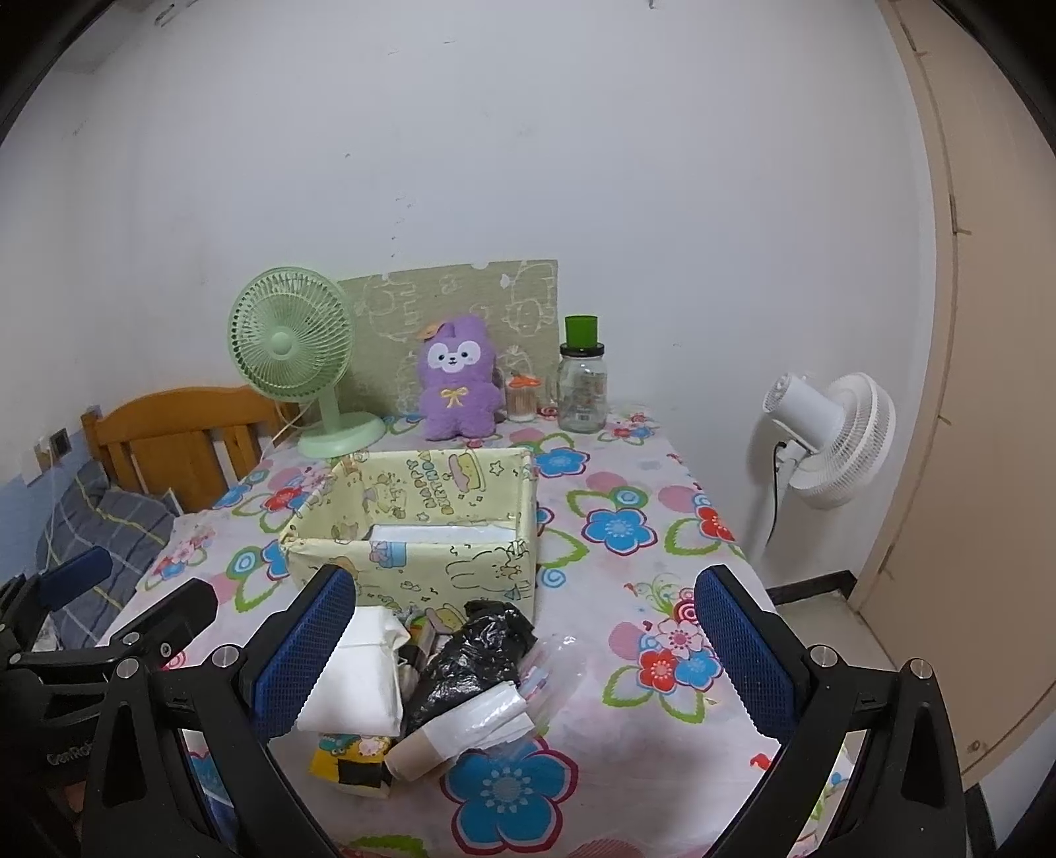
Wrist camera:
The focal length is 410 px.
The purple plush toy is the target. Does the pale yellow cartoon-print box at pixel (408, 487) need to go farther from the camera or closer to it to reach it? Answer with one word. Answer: Farther
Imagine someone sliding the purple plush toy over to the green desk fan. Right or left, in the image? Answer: Left
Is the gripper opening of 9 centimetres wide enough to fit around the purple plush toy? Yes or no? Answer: No
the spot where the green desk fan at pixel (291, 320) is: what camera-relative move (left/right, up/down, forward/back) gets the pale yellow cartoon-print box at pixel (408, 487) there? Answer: 22.1 centimetres left, 23.0 centimetres up, 9.1 centimetres forward
